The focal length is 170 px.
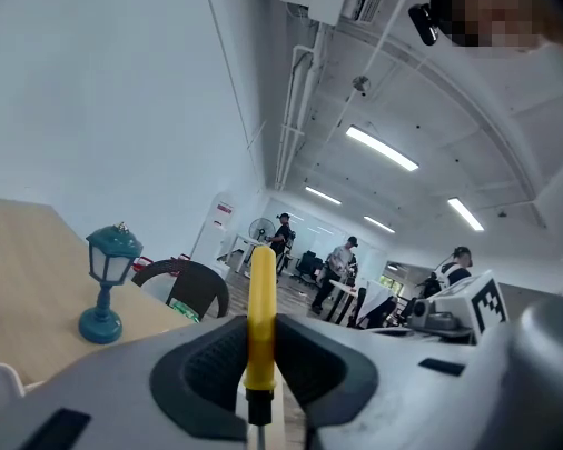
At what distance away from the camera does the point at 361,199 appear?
5.166 metres

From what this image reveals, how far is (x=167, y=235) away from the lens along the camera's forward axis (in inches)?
51.80

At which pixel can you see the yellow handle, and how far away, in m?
(260, 308), 0.098 m

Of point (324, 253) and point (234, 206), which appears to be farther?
point (324, 253)

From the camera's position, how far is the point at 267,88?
2.133 m

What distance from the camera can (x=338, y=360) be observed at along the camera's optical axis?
0.184ft

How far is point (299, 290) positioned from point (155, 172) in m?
4.183

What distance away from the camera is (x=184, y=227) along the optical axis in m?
1.565

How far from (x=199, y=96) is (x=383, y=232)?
19.270ft

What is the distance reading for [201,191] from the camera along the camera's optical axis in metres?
1.669

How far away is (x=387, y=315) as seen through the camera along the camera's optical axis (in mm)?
1832

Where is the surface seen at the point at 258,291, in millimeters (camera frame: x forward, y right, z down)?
(103, -14, 44)

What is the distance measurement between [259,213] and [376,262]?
13.136ft

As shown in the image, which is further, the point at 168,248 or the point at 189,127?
the point at 168,248

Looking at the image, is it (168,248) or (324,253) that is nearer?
(168,248)

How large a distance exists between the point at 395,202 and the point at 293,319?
605.6 cm

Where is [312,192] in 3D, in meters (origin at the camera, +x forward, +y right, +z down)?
(4.967, 0.917, -0.958)

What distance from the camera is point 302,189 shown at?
493.3cm
